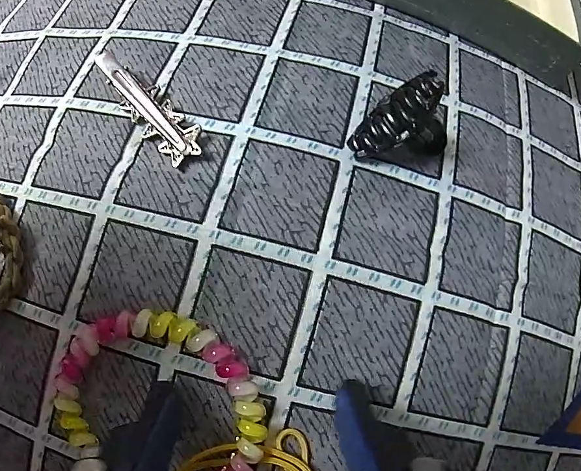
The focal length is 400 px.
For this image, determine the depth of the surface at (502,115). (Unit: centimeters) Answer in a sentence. From where the picture was taken, the surface at (502,115) is about 15.6 cm away.
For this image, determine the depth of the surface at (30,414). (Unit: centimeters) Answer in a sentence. From where the picture was taken, the surface at (30,414) is about 10.6 cm away.
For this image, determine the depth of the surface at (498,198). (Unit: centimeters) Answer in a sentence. From where the picture was taken, the surface at (498,198) is about 14.3 cm away.
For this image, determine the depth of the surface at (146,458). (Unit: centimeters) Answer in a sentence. From where the picture was taken, the surface at (146,458) is about 6.9 cm away.
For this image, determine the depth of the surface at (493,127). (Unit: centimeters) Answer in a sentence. From where the picture was taken, the surface at (493,127) is about 15.3 cm away.
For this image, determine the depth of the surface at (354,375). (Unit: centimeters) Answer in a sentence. From where the picture was taken, the surface at (354,375) is about 12.0 cm away.
